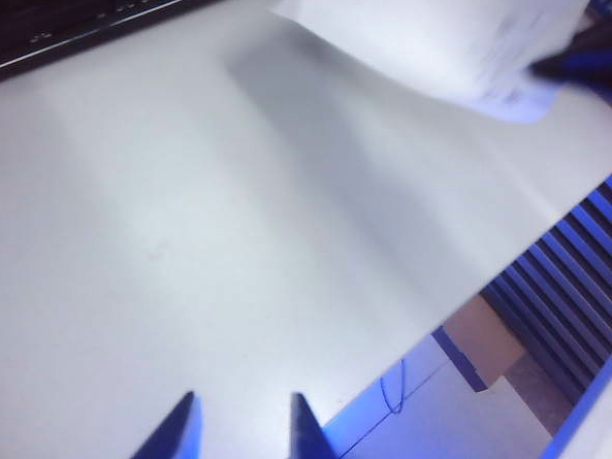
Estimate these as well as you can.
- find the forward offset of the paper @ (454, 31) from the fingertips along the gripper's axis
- 25.4 centimetres.
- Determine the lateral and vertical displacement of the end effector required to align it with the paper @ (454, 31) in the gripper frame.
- 11.1 centimetres to the right, then 3.5 centimetres up.
